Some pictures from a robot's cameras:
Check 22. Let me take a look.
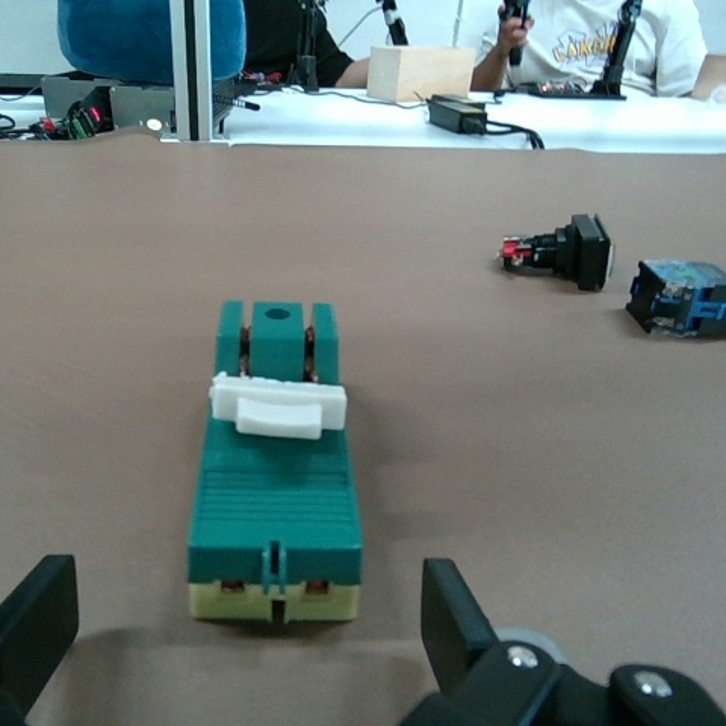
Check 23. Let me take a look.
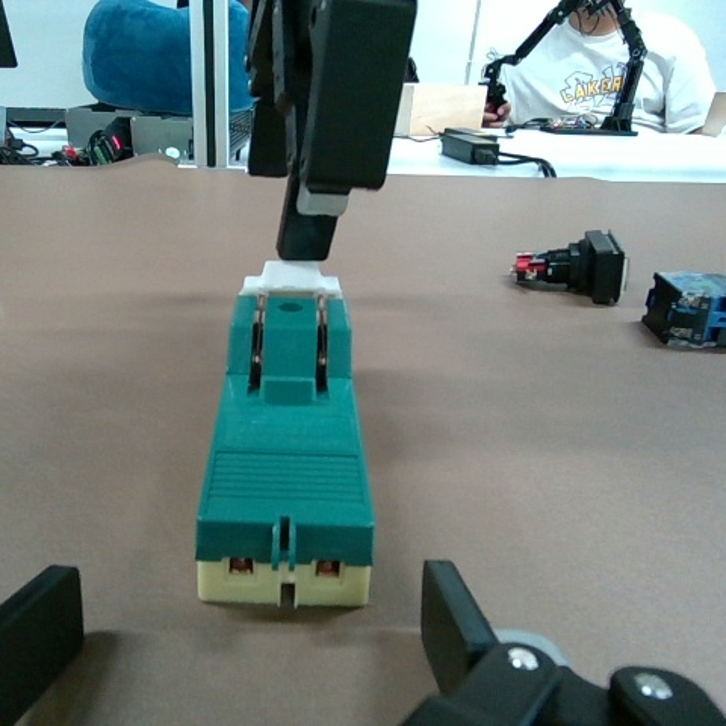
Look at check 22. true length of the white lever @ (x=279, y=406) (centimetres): 4
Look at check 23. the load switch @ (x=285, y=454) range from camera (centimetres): 16
